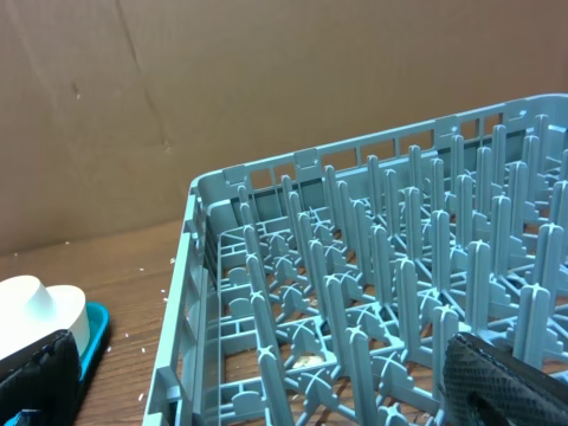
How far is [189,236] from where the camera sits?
343mm

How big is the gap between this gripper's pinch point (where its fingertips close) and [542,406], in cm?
5.7

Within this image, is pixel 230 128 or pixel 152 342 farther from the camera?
pixel 230 128

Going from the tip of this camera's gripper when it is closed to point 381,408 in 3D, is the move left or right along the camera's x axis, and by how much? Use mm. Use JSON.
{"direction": "right", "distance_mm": 69}

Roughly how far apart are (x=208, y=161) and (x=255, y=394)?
407mm

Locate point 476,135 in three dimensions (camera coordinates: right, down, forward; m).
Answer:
(0.254, -0.103, 0.522)

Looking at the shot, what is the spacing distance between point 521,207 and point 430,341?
7.87 inches

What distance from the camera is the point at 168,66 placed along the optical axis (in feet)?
1.751

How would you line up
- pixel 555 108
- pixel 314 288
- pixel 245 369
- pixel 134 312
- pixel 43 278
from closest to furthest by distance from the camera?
pixel 245 369 < pixel 314 288 < pixel 134 312 < pixel 555 108 < pixel 43 278

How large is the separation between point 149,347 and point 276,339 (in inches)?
5.30

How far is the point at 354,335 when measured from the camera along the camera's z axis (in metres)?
0.216

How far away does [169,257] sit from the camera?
52.6cm

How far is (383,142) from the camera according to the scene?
0.541 metres

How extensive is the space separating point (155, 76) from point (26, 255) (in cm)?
38.5

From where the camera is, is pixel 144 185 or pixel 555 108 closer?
pixel 555 108

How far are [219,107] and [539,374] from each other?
546 millimetres

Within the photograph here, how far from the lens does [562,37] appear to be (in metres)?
0.563

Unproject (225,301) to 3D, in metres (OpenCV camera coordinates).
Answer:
(-0.061, 0.092, 0.397)

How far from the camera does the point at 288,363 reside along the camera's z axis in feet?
1.012

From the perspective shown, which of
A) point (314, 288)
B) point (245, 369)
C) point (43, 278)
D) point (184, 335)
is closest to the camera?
point (184, 335)

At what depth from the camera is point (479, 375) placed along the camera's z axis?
83 mm

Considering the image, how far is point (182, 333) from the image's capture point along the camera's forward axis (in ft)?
0.814

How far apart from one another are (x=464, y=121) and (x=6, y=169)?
2.232ft

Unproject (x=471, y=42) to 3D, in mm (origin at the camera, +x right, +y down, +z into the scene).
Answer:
(264, -242, 555)

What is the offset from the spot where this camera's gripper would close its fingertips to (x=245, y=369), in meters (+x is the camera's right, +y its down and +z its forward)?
(-0.027, 0.098, 0.227)

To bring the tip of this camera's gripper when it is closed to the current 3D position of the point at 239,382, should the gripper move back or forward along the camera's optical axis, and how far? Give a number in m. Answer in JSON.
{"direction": "forward", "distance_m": 0.186}

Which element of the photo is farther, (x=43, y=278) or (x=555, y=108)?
(x=43, y=278)
